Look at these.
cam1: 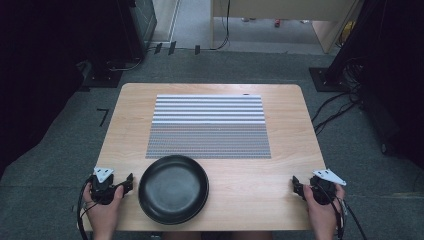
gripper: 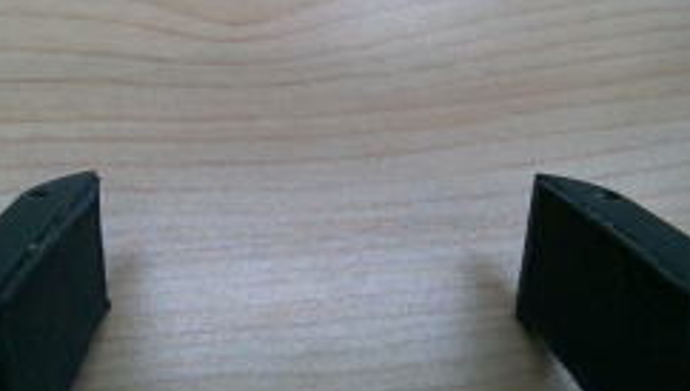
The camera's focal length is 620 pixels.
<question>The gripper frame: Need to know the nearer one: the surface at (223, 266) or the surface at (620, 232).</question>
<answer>surface at (620, 232)</answer>
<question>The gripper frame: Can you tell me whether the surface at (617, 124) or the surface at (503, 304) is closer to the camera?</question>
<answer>surface at (503, 304)</answer>
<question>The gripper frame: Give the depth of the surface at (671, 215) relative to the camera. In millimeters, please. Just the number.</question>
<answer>123</answer>
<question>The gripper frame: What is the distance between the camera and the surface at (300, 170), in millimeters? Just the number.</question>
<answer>118</answer>
